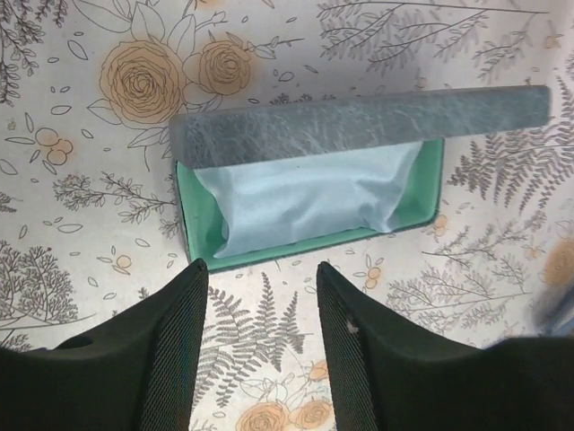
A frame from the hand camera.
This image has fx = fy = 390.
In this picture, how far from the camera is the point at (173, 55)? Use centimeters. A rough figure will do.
Close to 18 centimeters.

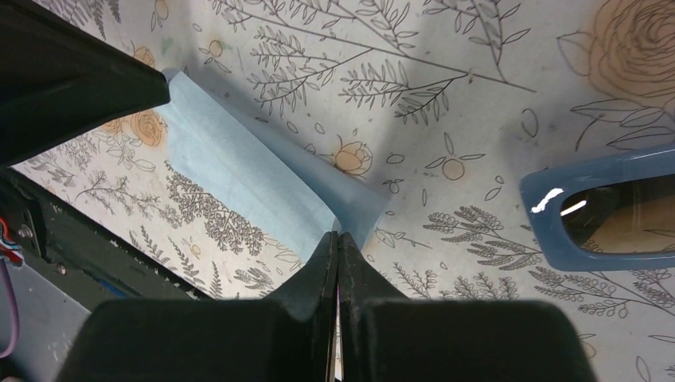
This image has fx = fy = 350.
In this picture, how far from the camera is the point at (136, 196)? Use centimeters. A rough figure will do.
Close to 25 centimeters.

